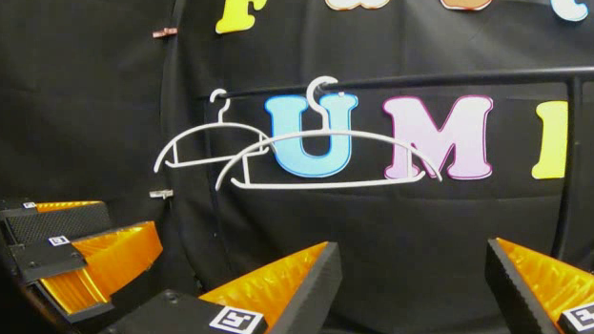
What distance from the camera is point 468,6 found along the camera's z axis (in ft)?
2.479

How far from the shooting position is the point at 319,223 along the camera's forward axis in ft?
3.498

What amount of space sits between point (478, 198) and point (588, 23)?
842 millimetres

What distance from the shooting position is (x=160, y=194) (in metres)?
1.176

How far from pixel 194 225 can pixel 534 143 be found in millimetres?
1325

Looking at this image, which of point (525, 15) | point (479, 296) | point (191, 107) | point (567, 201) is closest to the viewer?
point (567, 201)

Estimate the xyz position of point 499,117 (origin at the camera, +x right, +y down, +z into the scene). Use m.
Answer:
(0.621, -0.159, 0.782)

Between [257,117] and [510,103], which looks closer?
[510,103]

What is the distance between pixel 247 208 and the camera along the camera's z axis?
1.154 metres

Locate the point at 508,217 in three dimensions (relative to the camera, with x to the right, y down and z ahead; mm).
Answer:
(673, 225, 828)

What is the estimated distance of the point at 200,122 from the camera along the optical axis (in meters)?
1.161

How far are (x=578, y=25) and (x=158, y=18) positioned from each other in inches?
65.89

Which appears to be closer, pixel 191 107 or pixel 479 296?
pixel 479 296

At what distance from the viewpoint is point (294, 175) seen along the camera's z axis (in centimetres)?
106.5

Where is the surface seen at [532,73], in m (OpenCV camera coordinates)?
(0.231, -0.101, 0.223)

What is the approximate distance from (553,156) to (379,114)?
2.008 feet

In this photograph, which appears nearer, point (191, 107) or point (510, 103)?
point (510, 103)

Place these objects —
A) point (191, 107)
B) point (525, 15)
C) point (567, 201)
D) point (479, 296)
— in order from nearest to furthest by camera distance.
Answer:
1. point (567, 201)
2. point (525, 15)
3. point (479, 296)
4. point (191, 107)

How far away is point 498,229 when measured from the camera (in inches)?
33.44

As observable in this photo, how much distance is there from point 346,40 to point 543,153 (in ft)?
2.626

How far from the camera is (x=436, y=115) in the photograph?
857 mm

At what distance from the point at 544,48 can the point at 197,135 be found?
131.0 cm

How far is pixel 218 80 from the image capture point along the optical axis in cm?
110.7
